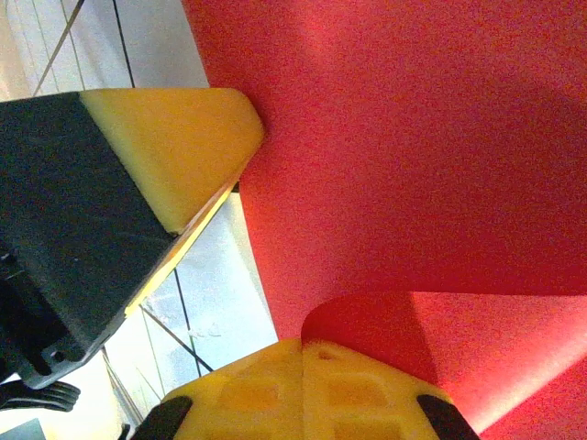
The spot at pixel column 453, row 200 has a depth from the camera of 6.4 centimetres.
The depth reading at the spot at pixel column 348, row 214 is 8.4 centimetres.
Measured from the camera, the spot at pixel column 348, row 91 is 7.5 centimetres away.
